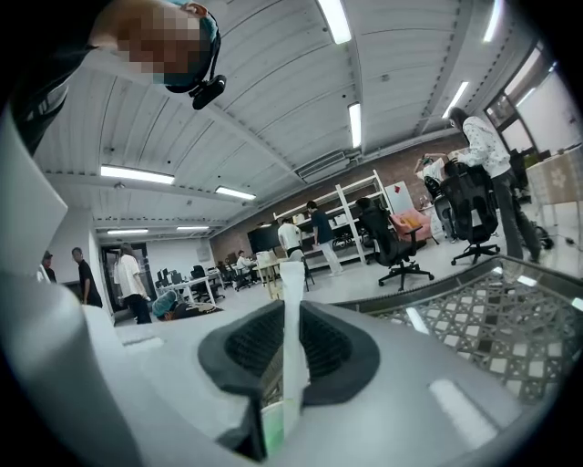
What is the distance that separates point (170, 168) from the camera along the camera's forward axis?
1968mm

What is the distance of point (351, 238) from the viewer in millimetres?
3242

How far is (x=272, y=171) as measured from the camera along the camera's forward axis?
11.501 ft

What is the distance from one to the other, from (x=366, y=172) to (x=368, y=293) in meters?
3.368

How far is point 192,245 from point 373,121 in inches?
288.02

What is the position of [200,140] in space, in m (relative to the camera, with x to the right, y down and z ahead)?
(-1.496, -1.528, 1.747)

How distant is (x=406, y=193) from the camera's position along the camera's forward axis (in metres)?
2.614

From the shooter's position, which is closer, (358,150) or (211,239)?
(358,150)

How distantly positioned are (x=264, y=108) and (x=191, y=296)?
4.088 m

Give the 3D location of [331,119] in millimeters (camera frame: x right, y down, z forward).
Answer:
(754, -2194, 2162)

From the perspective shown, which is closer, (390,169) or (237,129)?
(237,129)

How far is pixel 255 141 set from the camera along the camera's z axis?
81.99 inches

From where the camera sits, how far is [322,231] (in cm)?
265.3

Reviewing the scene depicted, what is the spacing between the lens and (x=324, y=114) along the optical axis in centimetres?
200.5

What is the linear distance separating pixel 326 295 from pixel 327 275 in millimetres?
1012

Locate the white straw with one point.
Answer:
[292,285]

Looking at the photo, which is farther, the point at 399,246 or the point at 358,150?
the point at 358,150

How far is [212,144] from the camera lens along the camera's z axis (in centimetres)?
194.7
